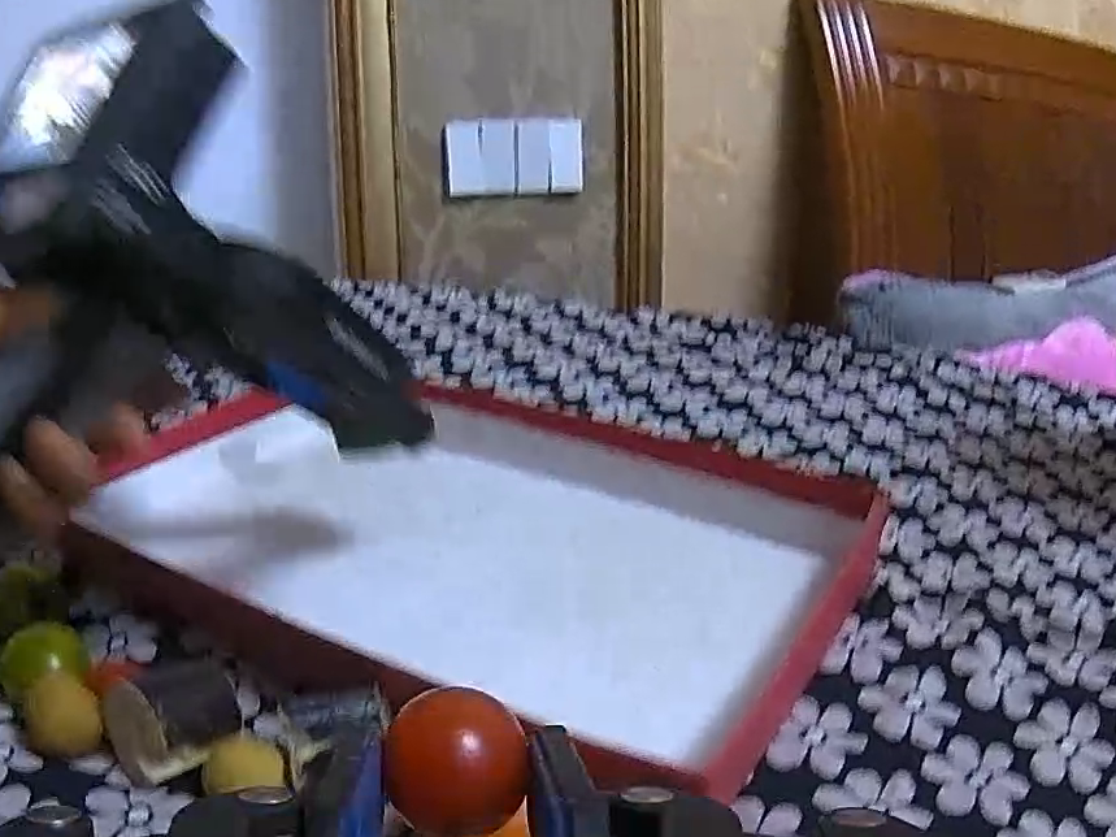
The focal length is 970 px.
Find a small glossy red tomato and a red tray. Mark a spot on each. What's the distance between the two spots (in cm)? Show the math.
Small glossy red tomato: pixel (459, 745), depth: about 12.8 cm
Red tray: pixel (646, 593), depth: about 37.6 cm
Offset in the image plane: about 7.4 cm
Depth offset = 37.6 - 12.8 = 24.8 cm
Total distance = sqrt(offset in the image plane^2 + depth offset^2) = sqrt(7.4^2 + 24.8^2) = 25.9 cm
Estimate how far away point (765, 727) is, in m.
0.277
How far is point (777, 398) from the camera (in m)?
0.581
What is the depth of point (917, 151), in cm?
117.2
